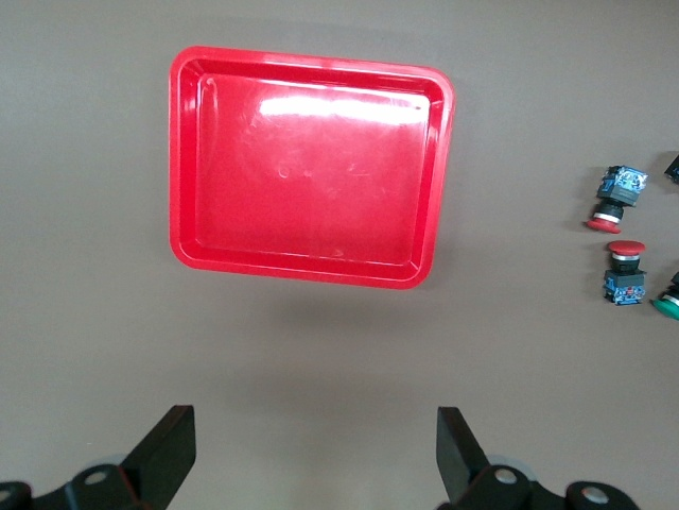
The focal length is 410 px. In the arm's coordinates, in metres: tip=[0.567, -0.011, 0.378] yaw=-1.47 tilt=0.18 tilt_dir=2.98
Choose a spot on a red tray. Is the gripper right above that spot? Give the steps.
Red tray: pixel (308, 159)
Spot straight below the gripper: (348, 231)
Error right in the picture ≈ -0.049 m
Error up in the picture ≈ 0.091 m
Picture right, in the arm's axes = (cos(yaw), sin(yaw)) = (cos(-1.47), sin(-1.47)) = (0.101, -0.995)
Picture up, in the arm's axes = (-sin(yaw), cos(yaw)) = (0.995, 0.101)
Move = error right × picture right + error up × picture up = -0.049 × (0.101, -0.995) + 0.091 × (0.995, 0.101) = (0.086, 0.058) m
Goal = tip + move = (0.567, -0.011) + (0.086, 0.058) = (0.653, 0.047) m
Length of the move = √(0.086² + 0.058²) = 0.104 m
Lined up (within 0.02 m)? 0.104 ≥ 0.02, so no
